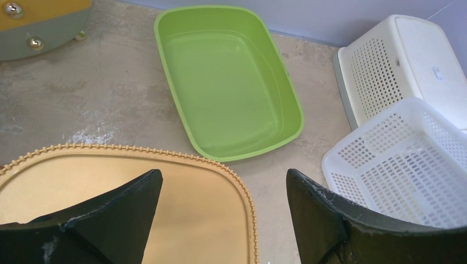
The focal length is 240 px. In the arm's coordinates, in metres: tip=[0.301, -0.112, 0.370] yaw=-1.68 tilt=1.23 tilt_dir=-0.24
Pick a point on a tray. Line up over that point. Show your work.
Tray: at (239, 107)
Spot straight below the gripper: (203, 186)
Gap right in the image ≈ 0.147 m
Gap up in the image ≈ 0.239 m
Image right, in the arm's axes = (cos(yaw), sin(yaw)) = (cos(-1.68), sin(-1.68)) = (-0.109, -0.994)
Image up, in the arm's axes = (-sin(yaw), cos(yaw)) = (0.994, -0.109)
Move = gap right * image right + gap up * image up = 0.147 * (-0.109, -0.994) + 0.239 * (0.994, -0.109) = (0.222, -0.172) m
Goal = tip + move = (0.301, -0.112) + (0.222, -0.172) = (0.523, -0.284) m
Distance to move = sqrt(0.222^2 + (-0.172)^2) = 0.281 m
Lined up already (within 0.02 m)? 0.281 >= 0.02, so no
